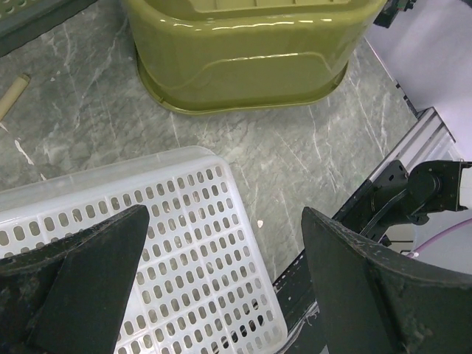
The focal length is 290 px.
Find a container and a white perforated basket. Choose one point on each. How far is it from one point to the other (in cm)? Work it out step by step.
Container: at (214, 55), depth ≈ 27.0 cm
White perforated basket: at (202, 298), depth ≈ 24.6 cm
Gap in the image plane ≈ 21.8 cm
Depth gap = 27.0 − 24.6 = 2.4 cm
Straight-line distance = √(gap in the image plane² + depth gap²) = √(21.8² + 2.4²) = 21.9 cm
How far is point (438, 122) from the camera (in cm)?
61.3
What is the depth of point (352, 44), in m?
0.29
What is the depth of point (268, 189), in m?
0.41
